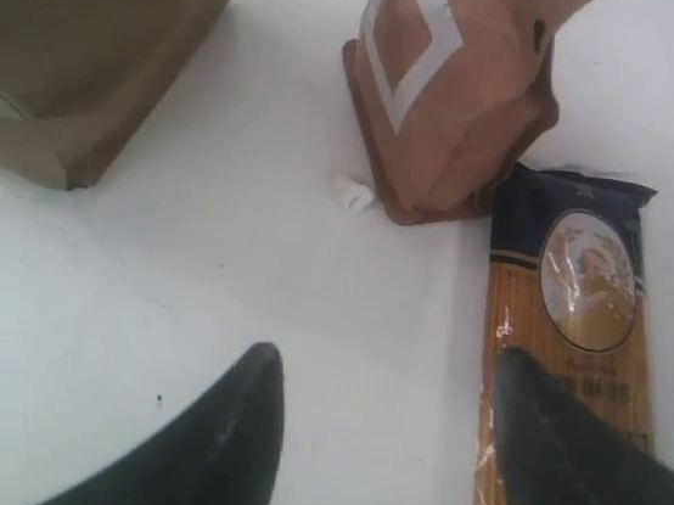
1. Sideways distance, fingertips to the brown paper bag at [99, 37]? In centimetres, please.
11.7 centimetres left
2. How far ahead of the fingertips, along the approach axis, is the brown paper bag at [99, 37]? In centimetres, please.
16.2 centimetres
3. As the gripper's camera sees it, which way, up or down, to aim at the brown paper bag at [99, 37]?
up
